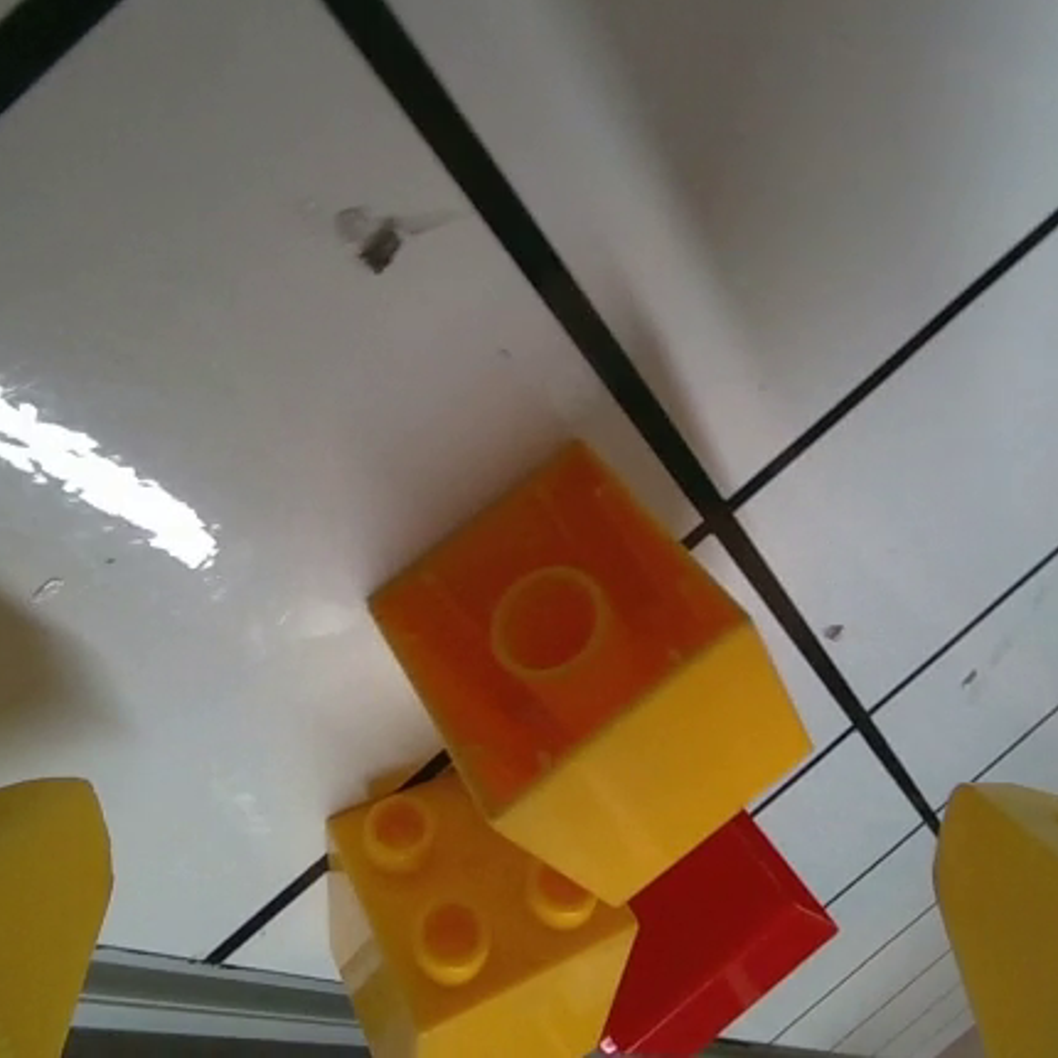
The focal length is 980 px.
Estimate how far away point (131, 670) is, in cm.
10.1
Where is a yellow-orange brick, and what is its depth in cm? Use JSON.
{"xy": [601, 690], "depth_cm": 9.8}
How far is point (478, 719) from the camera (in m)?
0.100
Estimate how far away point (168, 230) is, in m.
0.075
